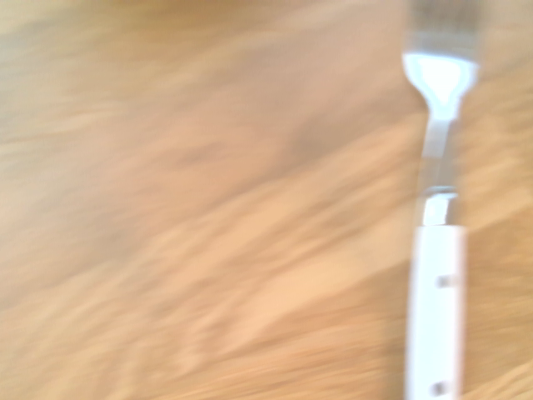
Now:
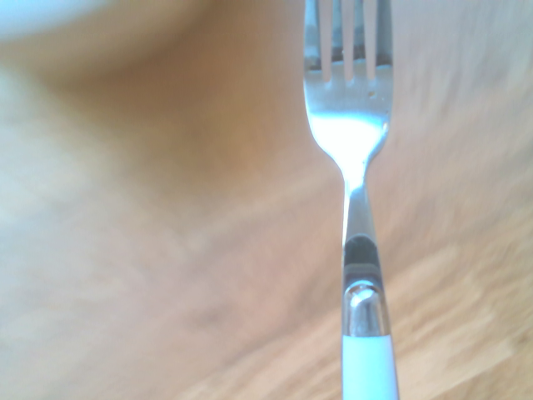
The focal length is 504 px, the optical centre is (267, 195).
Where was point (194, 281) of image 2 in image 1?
[174, 114]
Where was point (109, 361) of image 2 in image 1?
[77, 200]
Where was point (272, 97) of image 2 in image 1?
out of view
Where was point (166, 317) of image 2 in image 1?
[142, 153]
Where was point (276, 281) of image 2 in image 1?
[266, 119]
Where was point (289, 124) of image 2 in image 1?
out of view
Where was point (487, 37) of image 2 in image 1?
out of view
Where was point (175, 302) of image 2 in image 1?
[152, 137]
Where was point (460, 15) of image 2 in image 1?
out of view
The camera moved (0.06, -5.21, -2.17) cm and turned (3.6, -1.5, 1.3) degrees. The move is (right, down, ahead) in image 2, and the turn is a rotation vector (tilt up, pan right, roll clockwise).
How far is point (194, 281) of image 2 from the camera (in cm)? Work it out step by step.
Match in image 1: (174, 114)
Lens distortion: small
With the camera's turn undone = (174, 114) rotated by (-3.6, 1.5, -1.3) degrees = (187, 148)
Shift in y = 148 - 281 = -133 px
Pixels from centre = 148 - 195 = -47 px
Depth = (focal length · move down - pixels from centre · move ahead) / shift = (504 · (-5.21) - (-47) · (-2.17)) / (-133) = (-2625.84 - 101.99) / (-133) = -2727.83 / (-133) = 20.5 cm
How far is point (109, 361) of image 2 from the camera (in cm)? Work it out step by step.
Match in image 1: (77, 200)
Lens distortion: small
With the camera's turn undone = (77, 200) rotated by (-3.6, 1.5, -1.3) degrees = (92, 236)
Shift in y = 236 - 361 = -125 px
Pixels from centre = 236 - 195 = 41 px
Depth = (focal length · move down - pixels from centre · move ahead) / shift = (504 · (-5.21) - 41 · (-2.17)) / (-125) = (-2625.84 - (-88.97)) / (-125) = -2536.87 / (-125) = 20.3 cm
